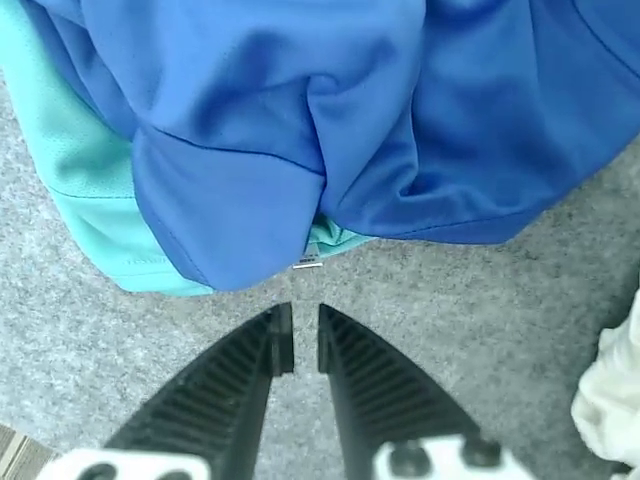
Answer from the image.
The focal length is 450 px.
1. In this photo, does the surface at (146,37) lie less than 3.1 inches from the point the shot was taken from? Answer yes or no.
No
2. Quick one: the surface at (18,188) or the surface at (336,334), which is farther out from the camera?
The surface at (18,188)
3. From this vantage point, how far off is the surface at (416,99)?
7.2 inches
